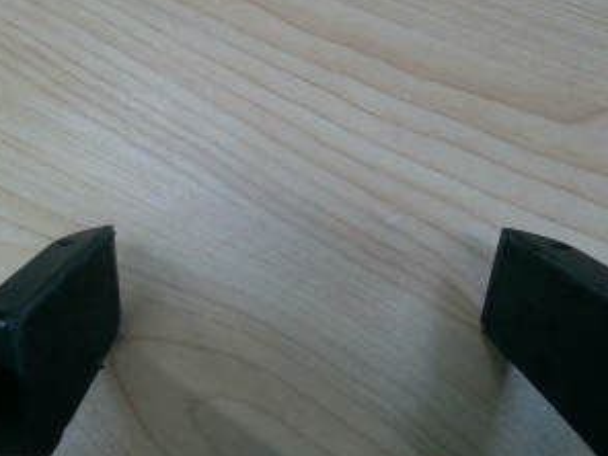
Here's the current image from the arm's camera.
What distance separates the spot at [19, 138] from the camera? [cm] 11.6cm, roughly.
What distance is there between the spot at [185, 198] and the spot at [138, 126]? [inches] Looks like 1.1in.
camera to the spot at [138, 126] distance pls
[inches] Estimated at 4.8in.
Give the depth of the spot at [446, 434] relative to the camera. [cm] I'd say 9.2cm.
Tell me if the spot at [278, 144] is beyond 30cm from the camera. no
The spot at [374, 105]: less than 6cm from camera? no
